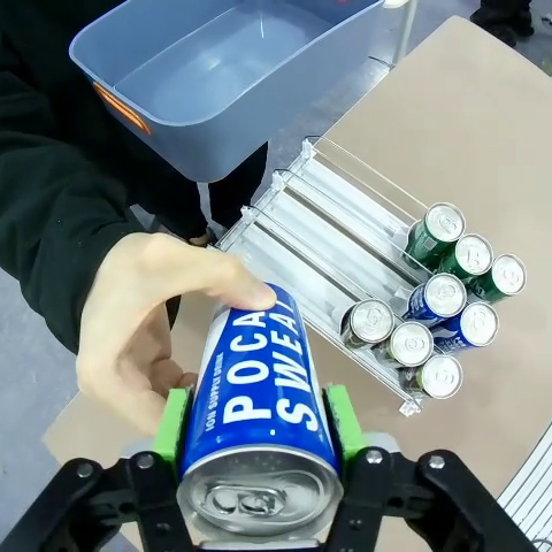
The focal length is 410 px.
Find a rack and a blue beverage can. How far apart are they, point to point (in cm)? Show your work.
Rack: at (323, 236), depth: about 61.6 cm
Blue beverage can: at (260, 466), depth: about 9.8 cm
Gap across the image: about 14.8 cm
Depth gap = 61.6 - 9.8 = 51.8 cm
Distance = sqrt(gap across the image^2 + depth gap^2) = sqrt(14.8^2 + 51.8^2) = 53.9 cm
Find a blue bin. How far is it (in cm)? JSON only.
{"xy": [204, 77], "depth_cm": 42.2}
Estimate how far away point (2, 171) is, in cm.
25.6
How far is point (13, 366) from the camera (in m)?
1.536
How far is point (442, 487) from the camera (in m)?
0.086
